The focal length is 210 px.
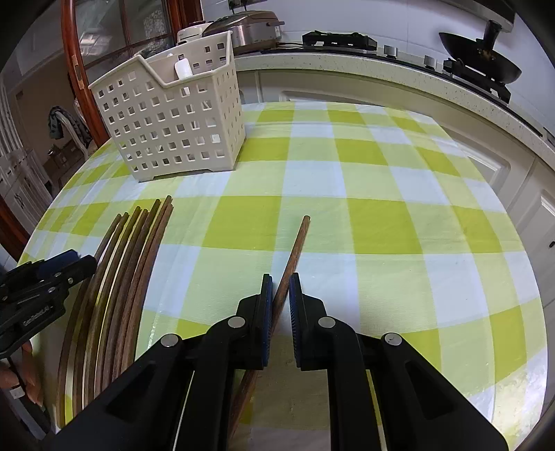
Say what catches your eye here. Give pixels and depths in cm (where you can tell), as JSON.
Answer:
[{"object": "wok", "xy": [482, 66]}, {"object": "chopsticks", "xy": [148, 253], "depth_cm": 15.2}, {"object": "kitchen counter", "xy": [381, 69], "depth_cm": 29.3}, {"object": "single chopstick", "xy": [298, 245], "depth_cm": 15.0}]

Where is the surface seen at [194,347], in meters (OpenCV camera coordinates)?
(-0.032, 0.045, 0.069)

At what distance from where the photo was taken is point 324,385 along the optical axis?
0.090m

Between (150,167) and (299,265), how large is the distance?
204 millimetres

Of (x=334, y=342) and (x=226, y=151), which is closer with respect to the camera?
(x=334, y=342)

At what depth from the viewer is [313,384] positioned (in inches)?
3.60

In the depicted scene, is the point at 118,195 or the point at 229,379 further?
the point at 118,195

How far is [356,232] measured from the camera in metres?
0.153

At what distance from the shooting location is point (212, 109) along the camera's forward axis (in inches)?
6.34

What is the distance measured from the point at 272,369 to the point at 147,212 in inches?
7.20

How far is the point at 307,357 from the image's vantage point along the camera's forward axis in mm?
65

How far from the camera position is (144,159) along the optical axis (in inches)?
7.96

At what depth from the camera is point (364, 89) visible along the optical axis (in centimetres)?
35.9

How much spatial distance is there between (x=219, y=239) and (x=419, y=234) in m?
0.159

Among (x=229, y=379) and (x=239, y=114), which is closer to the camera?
(x=229, y=379)

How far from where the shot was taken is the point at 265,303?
0.306 ft

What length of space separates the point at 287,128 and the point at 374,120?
14.6cm

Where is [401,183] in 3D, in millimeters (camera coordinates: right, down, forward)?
(122, -46, 186)
